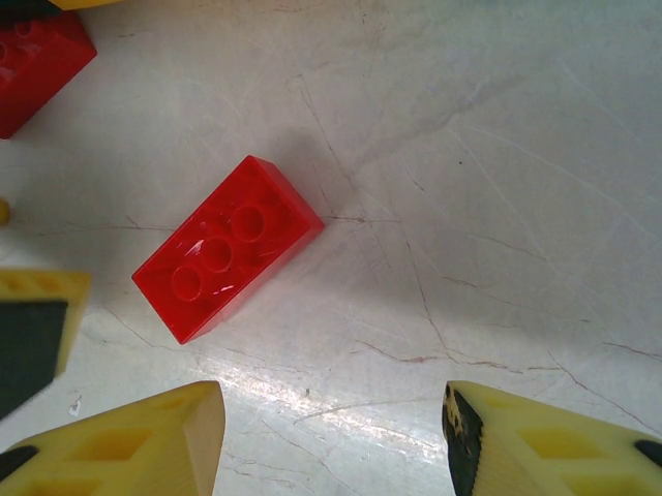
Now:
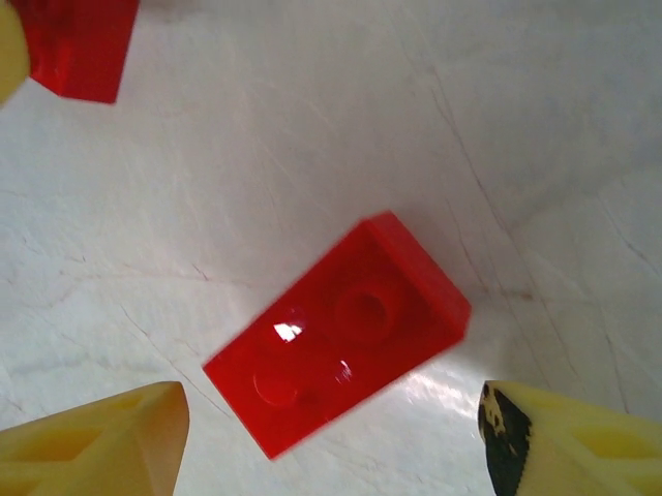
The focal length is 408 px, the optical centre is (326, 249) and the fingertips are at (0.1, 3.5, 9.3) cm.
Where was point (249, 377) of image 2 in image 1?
[168, 280]
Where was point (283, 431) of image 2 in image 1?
[191, 319]
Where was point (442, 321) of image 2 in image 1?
[297, 219]
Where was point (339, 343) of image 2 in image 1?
[232, 244]
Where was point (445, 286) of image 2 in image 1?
[305, 207]
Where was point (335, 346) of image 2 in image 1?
[229, 247]
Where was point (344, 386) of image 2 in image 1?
[236, 276]
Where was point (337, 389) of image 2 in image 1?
[231, 279]
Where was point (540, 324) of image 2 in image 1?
[369, 239]
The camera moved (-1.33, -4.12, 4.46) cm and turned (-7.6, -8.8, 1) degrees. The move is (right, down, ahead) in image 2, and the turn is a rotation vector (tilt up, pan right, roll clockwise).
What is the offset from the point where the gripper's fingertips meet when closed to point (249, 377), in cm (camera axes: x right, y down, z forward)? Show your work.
In image 1: (168, 280)
Lens distortion: small
With the camera's turn undone = (168, 280) rotated by (7.6, 8.8, -1) degrees = (237, 228)
Parallax in y = 228 - 377 = -149 px
Pixels from centre = 228 - 249 = -21 px
Depth = (focal length · move down - pixels from centre · move ahead) / parallax = (408 · (-4.12) - (-21) · 4.46) / (-149) = (-1680.96 - (-93.66)) / (-149) = -1587.3 / (-149) = 10.7 cm
Right of the camera = (x - centre x) · depth / focal length = (249 - 326) · 10.7 / 408 = -2.0 cm
Down from the camera = (y - centre y) · depth / focal length = (377 - 249) · 10.7 / 408 = 3.4 cm
From the fingertips = (right, down, depth) - fingertips = (-2.0, 3.4, 10.7) - (0.1, 3.5, 9.3) = (-2.1, -0.1, 1.4) cm
Is that point where the fingertips would close? maybe
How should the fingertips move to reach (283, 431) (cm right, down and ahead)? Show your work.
In image 1: (191, 319)
Lens distortion: small
With the camera's turn undone = (191, 319) rotated by (7.6, 8.8, -1) degrees = (260, 264)
Parallax in y = 264 - 431 = -167 px
Pixels from centre = 264 - 249 = 15 px
Depth = (focal length · move down - pixels from centre · move ahead) / parallax = (408 · (-4.12) - 15 · 4.46) / (-167) = (-1680.96 - 66.9) / (-167) = -1747.86 / (-167) = 10.5 cm
Right of the camera = (x - centre x) · depth / focal length = (283 - 326) · 10.5 / 408 = -1.1 cm
Down from the camera = (y - centre y) · depth / focal length = (431 - 249) · 10.5 / 408 = 4.7 cm
From the fingertips = (right, down, depth) - fingertips = (-1.1, 4.7, 10.5) - (0.1, 3.5, 9.3) = (-1.2, 1.2, 1.2) cm
Is that point where the fingertips would close? maybe
